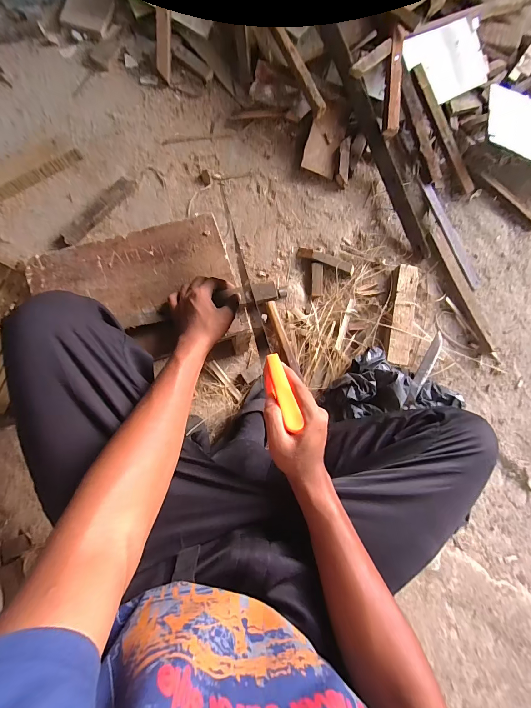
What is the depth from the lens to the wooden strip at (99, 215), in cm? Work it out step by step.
Edges: (58, 248), (135, 180)
Real size parallel to the image plane ~ 25.0 cm
Apparent size = sqrt((135 - 58)**2 + (248 - 180)**2) = 103 px
Focal length ~ 310 px
Distance from the camera = focal length * real size / apparent size = 310 * 25.0 / 103 = 75.2 cm
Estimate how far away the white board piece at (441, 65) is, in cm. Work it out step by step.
Edges: (407, 70), (480, 43)
Real size parallel to the image plane ~ 20.7 cm
Apparent size = sqrt((480 - 407)**2 + (70 - 43)**2) = 78 px
Distance from the camera = focal length * real size / apparent size = 310 * 20.7 / 78 = 82.3 cm
